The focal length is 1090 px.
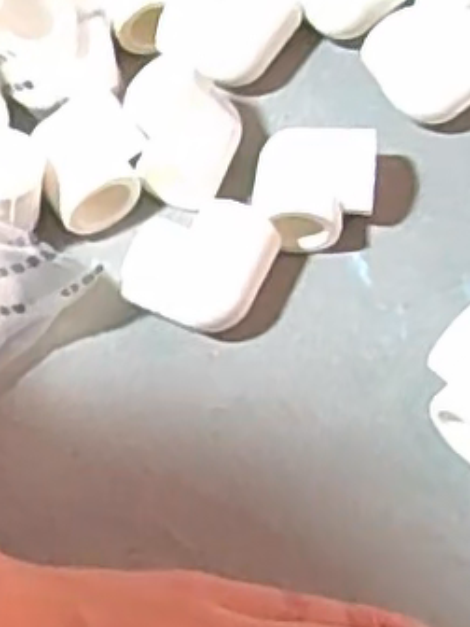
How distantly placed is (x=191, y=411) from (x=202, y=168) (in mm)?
105

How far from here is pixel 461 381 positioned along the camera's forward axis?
41.2cm

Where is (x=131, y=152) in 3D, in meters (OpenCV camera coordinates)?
(-0.044, -0.069, 0.465)

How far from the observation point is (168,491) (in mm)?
424

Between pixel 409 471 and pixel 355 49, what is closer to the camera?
pixel 409 471

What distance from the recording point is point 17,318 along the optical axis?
427 mm

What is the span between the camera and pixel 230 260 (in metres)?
0.44

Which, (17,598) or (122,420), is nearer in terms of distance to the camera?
(17,598)

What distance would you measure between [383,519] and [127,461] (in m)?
0.10

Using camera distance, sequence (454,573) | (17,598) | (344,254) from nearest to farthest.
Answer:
(17,598) → (454,573) → (344,254)

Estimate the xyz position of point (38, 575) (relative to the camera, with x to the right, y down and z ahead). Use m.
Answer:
(-0.061, 0.081, 0.349)

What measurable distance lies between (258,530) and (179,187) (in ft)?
0.49

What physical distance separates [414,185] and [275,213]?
7.7 cm

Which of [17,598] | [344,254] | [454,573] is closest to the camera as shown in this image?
[17,598]

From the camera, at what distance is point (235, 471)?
0.42 meters

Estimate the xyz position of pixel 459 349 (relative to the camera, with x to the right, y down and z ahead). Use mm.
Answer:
(85, 14, 413)

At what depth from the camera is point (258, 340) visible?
0.44 metres

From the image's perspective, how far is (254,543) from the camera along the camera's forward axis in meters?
0.41

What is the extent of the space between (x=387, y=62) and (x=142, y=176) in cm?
12.2

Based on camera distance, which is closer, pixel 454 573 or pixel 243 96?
pixel 454 573

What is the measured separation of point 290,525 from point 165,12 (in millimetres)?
231

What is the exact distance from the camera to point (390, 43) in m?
0.48

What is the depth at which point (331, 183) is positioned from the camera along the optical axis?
44.0 cm
